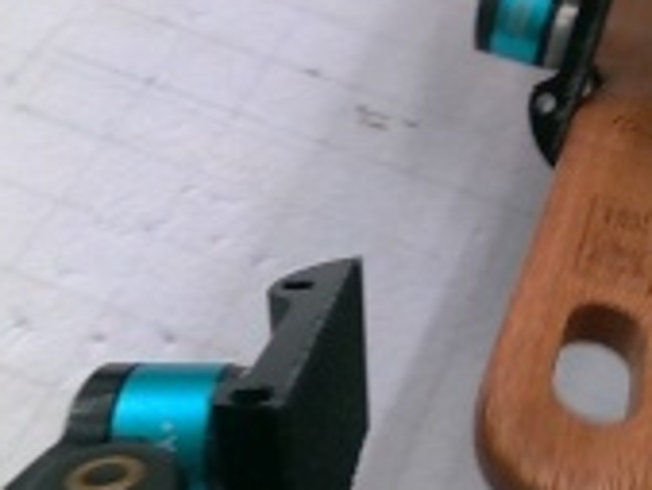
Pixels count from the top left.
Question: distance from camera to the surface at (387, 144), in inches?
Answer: 8.2 in

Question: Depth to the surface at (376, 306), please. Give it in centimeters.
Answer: 18.5 cm

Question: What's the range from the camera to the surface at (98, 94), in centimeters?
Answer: 22.0 cm

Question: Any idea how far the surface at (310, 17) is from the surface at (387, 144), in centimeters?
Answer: 4.8 cm

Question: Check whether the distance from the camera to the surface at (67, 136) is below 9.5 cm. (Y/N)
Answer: N

